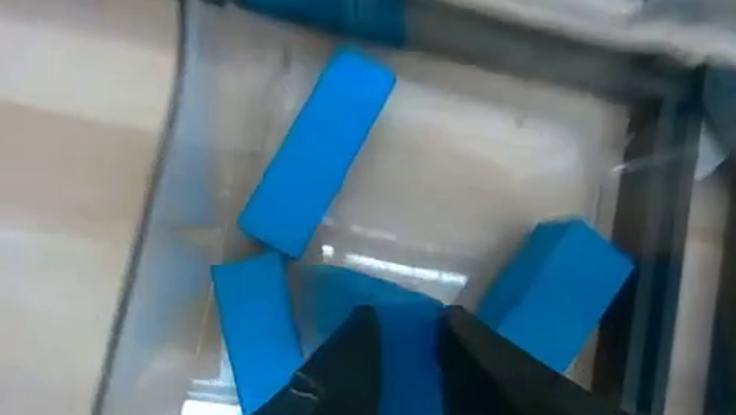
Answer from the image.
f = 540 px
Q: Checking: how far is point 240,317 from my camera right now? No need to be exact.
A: Point 240,317 sits about 18 centimeters away.
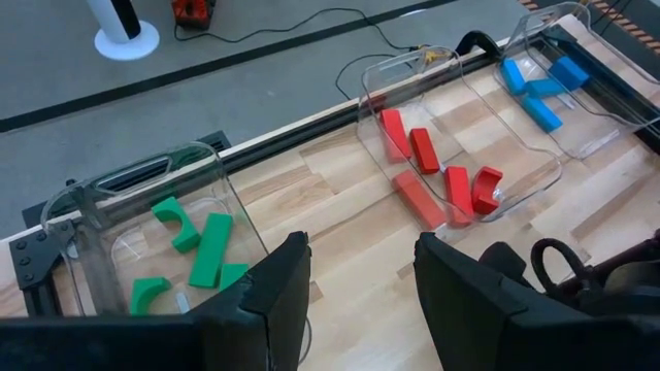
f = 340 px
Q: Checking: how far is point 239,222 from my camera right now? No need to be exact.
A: Point 239,222 sits about 44 centimeters away.
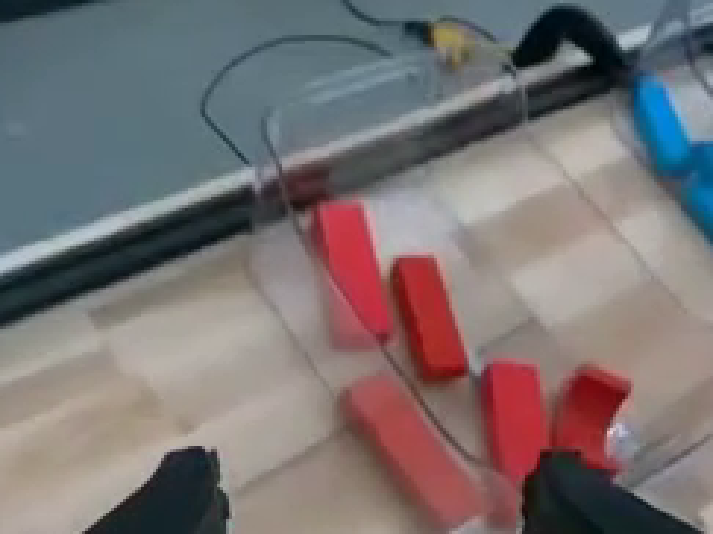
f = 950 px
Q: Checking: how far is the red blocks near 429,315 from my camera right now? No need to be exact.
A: The red blocks near 429,315 sits about 54 centimeters away.
